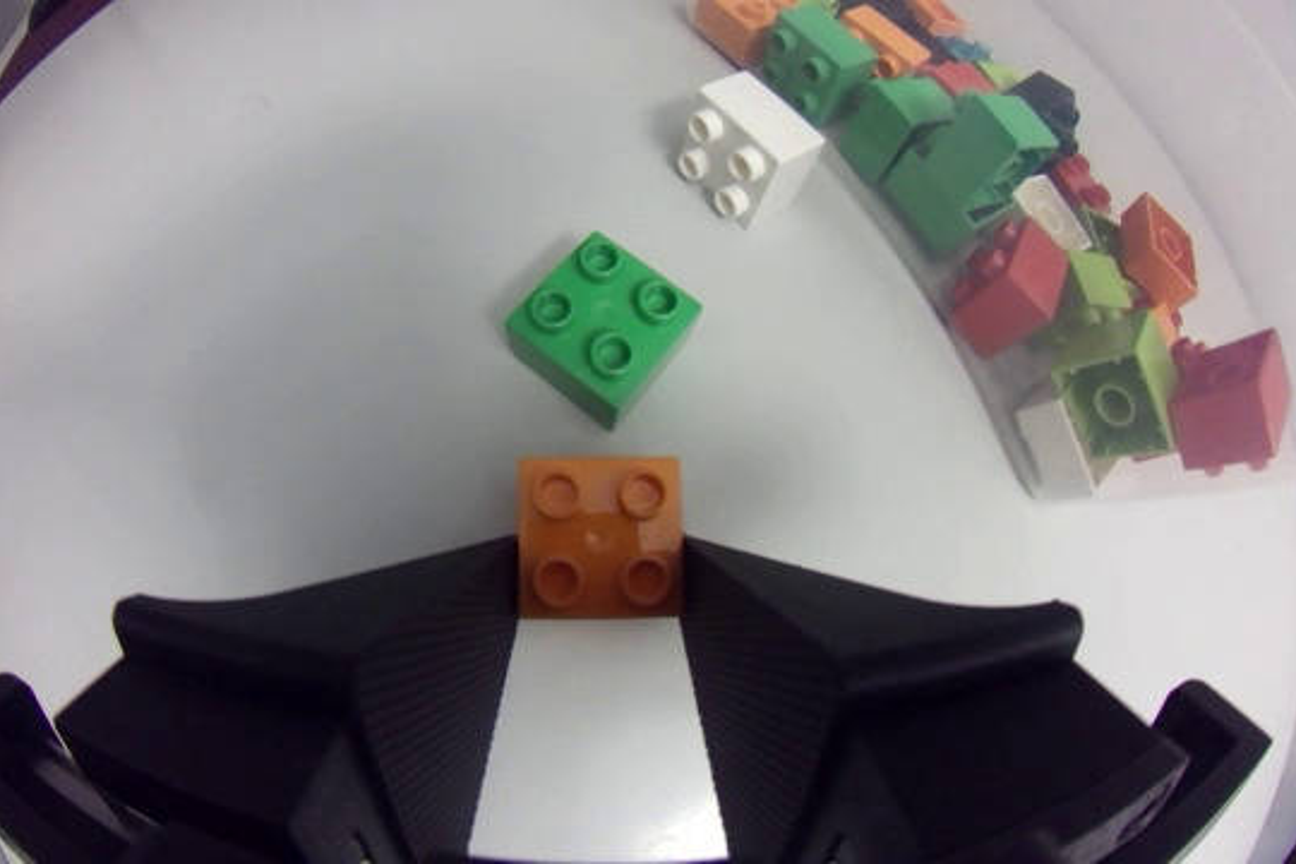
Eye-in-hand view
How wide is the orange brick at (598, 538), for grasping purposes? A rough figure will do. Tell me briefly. 3 cm, roughly.
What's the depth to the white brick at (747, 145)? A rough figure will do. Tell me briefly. The white brick at (747, 145) sits about 12 cm away.
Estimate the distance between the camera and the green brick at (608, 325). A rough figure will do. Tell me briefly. I'd estimate 12 cm.
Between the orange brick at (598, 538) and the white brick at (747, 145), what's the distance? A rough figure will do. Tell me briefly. roughly 10 cm
